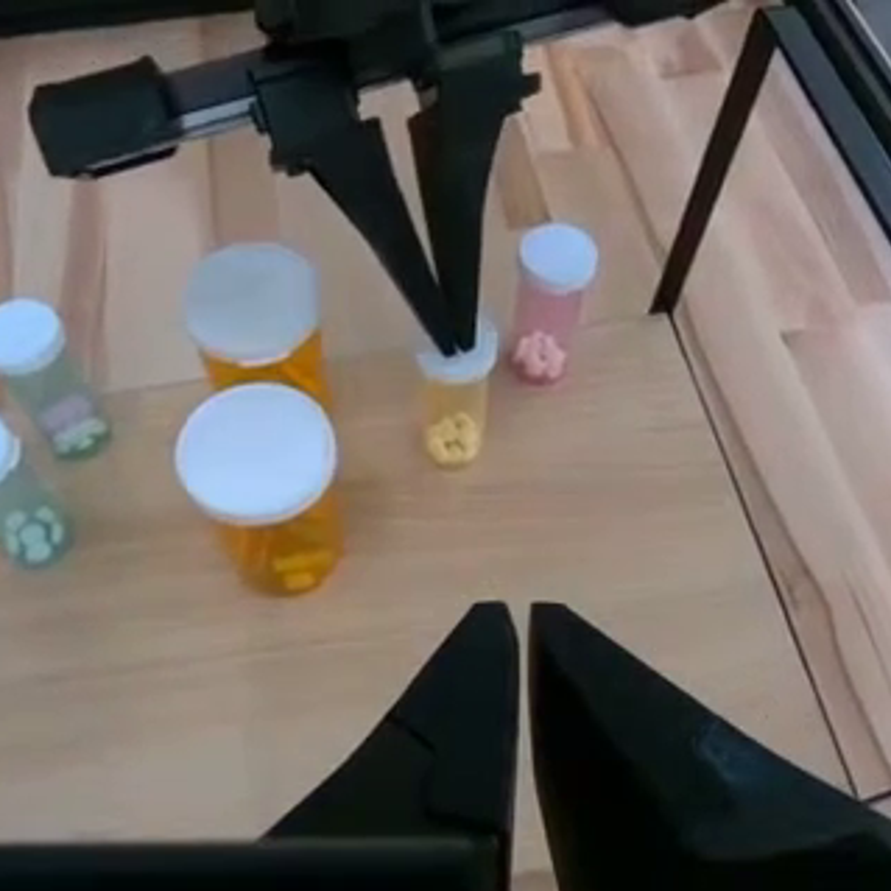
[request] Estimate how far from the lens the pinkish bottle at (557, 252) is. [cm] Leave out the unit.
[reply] 30.2
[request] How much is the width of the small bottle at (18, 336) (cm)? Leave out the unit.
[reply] 2.2
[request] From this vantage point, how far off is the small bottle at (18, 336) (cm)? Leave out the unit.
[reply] 28.3
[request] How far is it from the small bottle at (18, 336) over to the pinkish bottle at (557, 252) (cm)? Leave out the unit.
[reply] 17.4
